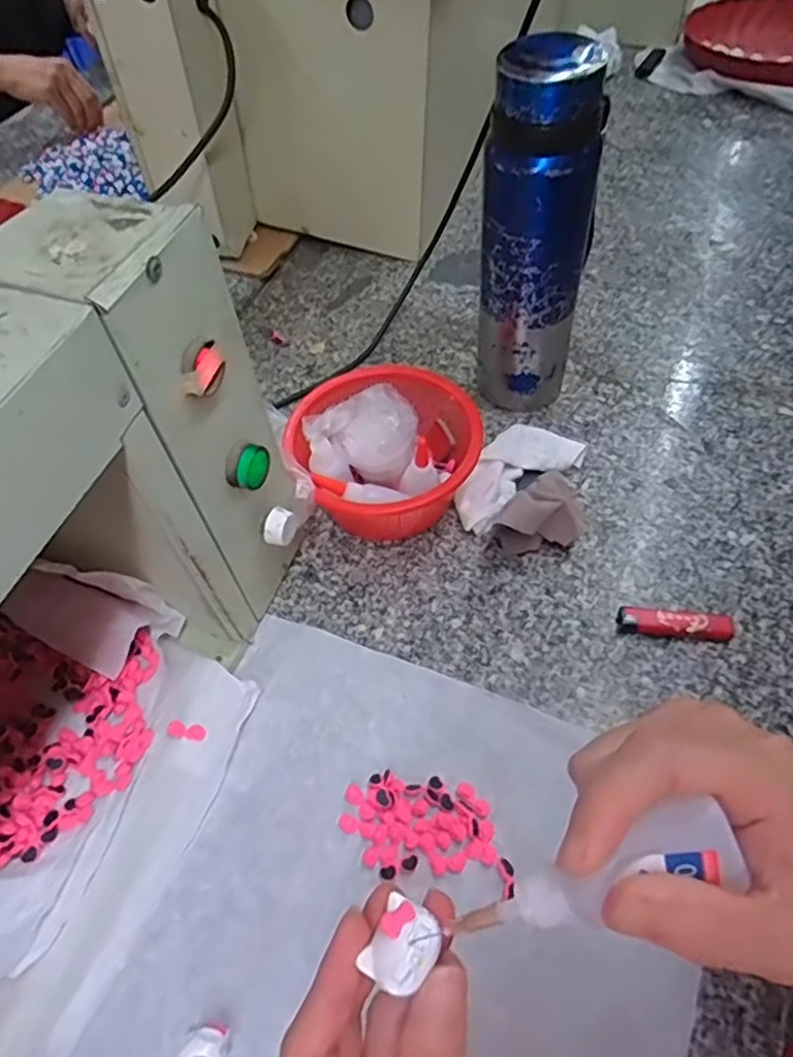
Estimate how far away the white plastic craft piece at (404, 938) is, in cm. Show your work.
Edge pixels: (423, 906), (379, 990)
True span ≈ 3.1 cm
Span in pixels = √((423 − 379)² + (990 − 906)²) = 95 px
Focal length ≈ 680 px
Distance from the camera = focal length × true span / span in pixels = 680 × 3.1 / 95 = 22.2 cm
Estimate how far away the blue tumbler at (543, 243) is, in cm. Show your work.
Edge pixels: (557, 30), (512, 411)
True span ≈ 29.9 cm
Span in pixels = √((557 − 512)² + (411 − 30)²) = 384 px
Distance from the camera = focal length × true span / span in pixels = 680 × 29.9 / 384 = 52.9 cm
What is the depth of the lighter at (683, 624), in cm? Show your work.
Edge pixels: (615, 620), (736, 629)
True span ≈ 8.6 cm
Span in pixels = √((736 − 615)² + (629 − 620)²) = 121 px
Distance from the camera = focal length × true span / span in pixels = 680 × 8.6 / 121 = 48.3 cm
